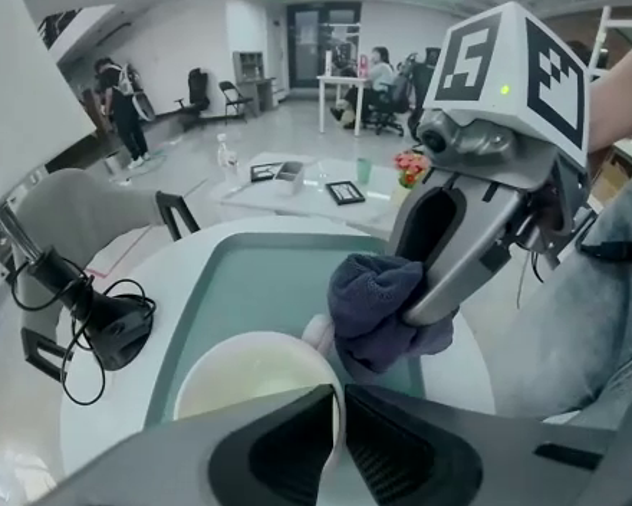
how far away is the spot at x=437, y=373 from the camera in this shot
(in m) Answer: 0.166
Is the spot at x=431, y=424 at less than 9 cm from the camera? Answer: Yes.
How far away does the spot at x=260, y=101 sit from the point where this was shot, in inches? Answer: 158.1
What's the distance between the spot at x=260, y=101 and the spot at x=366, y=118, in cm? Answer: 235.9
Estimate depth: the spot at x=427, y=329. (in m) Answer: 0.129
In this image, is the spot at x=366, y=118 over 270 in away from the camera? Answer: No.
